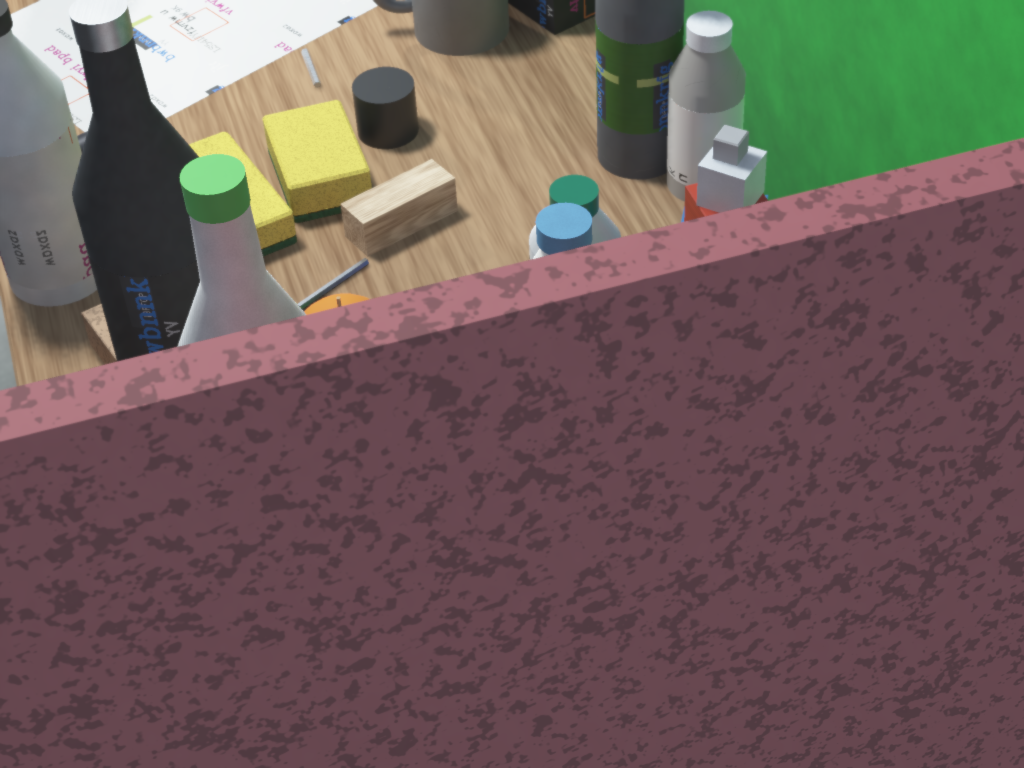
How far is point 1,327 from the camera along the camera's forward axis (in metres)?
2.413

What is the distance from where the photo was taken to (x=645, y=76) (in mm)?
1224

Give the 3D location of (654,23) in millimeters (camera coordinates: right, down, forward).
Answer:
(94, -239, 1195)

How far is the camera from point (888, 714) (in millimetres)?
738

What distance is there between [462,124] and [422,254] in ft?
0.488

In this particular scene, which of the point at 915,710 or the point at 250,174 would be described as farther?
the point at 250,174

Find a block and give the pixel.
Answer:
(399, 207)

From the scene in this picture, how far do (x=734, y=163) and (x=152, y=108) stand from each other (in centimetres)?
34.4

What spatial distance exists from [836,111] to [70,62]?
2.198 ft

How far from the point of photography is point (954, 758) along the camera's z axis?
2.563 feet

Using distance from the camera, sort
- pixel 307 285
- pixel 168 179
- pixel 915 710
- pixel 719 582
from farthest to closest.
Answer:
pixel 307 285 > pixel 168 179 > pixel 915 710 > pixel 719 582

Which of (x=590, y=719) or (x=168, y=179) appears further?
(x=168, y=179)

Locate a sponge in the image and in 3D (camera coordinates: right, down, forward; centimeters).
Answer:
(316, 159), at (-13.7, -15.8, 126.5)

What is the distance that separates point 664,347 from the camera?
1.796 ft

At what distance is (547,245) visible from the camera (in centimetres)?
95.5

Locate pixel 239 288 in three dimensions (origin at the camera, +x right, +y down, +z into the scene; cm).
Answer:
(-12.9, -4.5, 85.3)

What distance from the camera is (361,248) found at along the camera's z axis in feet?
4.074

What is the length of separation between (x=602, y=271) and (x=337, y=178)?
0.746 m

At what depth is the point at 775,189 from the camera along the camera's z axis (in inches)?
71.47
